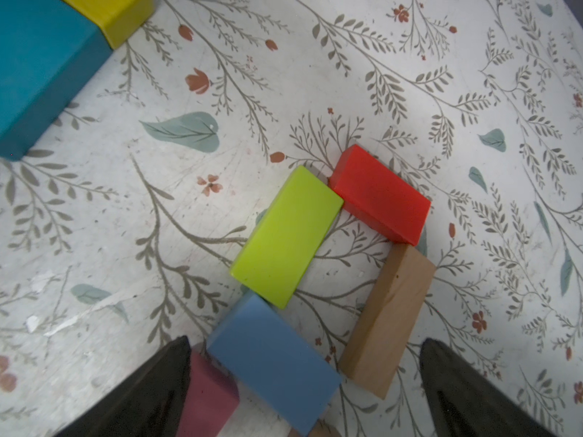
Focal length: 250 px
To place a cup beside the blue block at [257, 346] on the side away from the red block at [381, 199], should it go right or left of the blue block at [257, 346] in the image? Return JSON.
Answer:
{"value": "left"}
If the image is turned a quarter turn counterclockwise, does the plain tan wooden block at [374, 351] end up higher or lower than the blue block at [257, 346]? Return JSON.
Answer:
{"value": "higher"}
